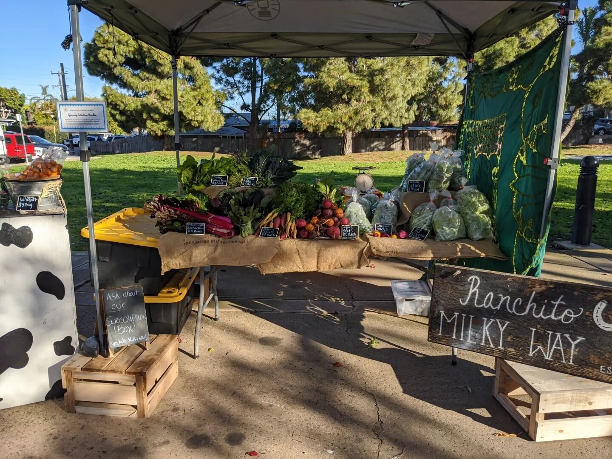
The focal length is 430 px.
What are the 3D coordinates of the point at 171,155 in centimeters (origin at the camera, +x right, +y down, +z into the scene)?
(-813, -450, 2625)

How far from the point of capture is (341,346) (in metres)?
3.84

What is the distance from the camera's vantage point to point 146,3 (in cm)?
428

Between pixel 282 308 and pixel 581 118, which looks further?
pixel 581 118

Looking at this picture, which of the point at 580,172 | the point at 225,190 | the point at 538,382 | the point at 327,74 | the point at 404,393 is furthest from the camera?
the point at 327,74

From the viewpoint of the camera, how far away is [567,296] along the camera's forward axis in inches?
104

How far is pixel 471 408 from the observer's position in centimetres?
297

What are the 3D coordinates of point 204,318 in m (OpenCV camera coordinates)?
(-1.03, 0.91, 4.40)

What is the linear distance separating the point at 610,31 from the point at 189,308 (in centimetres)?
2999

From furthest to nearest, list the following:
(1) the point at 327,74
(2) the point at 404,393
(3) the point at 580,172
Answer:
(1) the point at 327,74
(3) the point at 580,172
(2) the point at 404,393

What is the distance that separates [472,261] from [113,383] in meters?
3.73

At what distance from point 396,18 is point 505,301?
11.6 feet

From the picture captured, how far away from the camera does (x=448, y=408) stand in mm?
2973

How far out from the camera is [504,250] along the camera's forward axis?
12.5 feet

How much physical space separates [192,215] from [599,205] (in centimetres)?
1015

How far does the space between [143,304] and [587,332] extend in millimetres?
2866

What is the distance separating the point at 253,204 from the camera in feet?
12.7

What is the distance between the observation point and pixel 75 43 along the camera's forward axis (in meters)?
2.91

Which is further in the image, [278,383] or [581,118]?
[581,118]

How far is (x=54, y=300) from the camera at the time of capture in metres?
2.90

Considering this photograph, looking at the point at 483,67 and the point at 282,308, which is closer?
the point at 282,308

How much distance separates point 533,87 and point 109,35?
26003mm

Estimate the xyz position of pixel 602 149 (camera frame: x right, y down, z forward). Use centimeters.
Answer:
(1746, -469, 2547)
